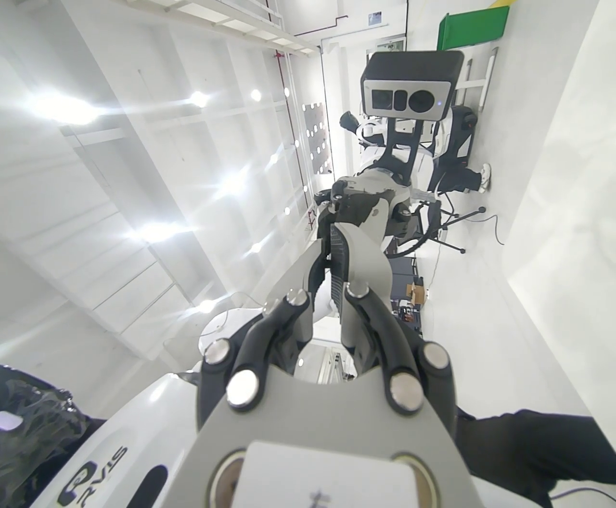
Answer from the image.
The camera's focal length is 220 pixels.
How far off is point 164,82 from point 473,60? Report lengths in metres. About 5.696 metres
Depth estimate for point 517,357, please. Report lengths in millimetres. About 1475 millimetres
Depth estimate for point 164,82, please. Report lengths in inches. About 180.3 inches
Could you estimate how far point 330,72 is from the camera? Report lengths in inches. About 268.8 inches
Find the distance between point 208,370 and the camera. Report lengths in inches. About 2.6 inches
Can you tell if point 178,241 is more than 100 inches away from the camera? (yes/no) Yes
